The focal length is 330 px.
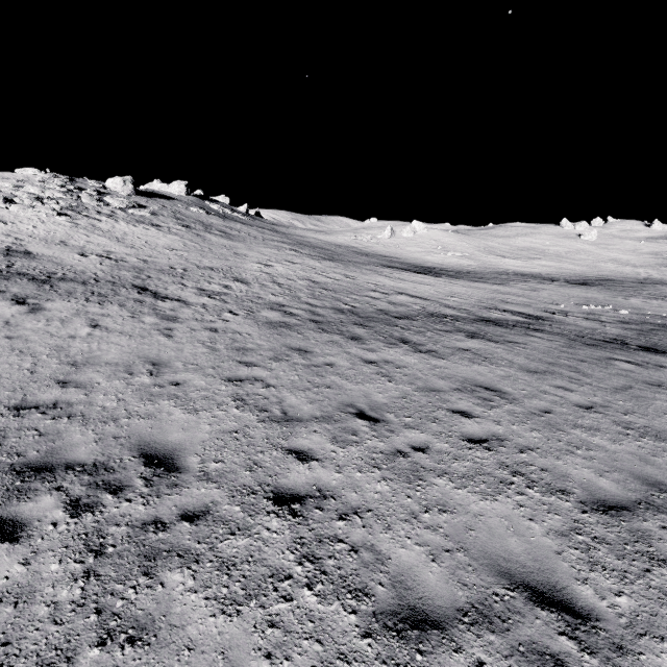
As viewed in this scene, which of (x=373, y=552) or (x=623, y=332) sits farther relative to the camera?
(x=623, y=332)

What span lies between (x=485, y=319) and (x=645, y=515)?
1239 cm

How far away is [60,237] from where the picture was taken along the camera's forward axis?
77.5 feet

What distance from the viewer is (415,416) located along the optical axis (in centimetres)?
763

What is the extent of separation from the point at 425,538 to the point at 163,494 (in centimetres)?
387

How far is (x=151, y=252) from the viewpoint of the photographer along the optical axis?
23797mm

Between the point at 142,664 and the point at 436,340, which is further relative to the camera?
the point at 436,340

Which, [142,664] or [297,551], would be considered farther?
[297,551]

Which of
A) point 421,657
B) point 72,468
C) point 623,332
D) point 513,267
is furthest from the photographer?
point 513,267

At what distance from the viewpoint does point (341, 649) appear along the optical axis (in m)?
3.35

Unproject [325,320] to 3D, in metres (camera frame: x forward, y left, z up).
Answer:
(14.14, 0.33, 0.55)

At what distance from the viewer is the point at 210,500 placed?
494 cm

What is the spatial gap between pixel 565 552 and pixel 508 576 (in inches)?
42.5

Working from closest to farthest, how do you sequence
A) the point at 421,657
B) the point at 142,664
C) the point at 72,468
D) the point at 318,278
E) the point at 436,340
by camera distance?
the point at 142,664 → the point at 421,657 → the point at 72,468 → the point at 436,340 → the point at 318,278

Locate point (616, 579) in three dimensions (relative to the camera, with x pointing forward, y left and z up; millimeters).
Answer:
(4309, -3656, -3184)

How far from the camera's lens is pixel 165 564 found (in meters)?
4.00

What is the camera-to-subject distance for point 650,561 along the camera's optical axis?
4.61 meters

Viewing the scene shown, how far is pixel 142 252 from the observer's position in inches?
920

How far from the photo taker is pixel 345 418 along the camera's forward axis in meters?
7.31

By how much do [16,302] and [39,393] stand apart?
7895 millimetres

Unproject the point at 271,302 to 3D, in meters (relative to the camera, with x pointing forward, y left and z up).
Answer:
(15.93, 2.96, 1.47)

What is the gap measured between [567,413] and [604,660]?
5.96 metres

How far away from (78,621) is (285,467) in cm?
299
